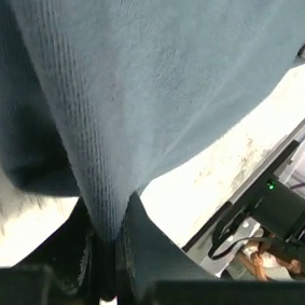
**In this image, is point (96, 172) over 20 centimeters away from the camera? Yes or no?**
no

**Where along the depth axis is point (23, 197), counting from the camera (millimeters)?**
Around 132 millimeters.

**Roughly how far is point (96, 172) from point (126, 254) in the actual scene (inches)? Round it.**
Roughly 1 inch.

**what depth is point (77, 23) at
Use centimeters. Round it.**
Roughly 8 centimeters.

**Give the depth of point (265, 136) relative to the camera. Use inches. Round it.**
Point (265, 136) sits about 17 inches away.

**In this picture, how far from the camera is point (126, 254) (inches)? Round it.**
It's about 3 inches away.

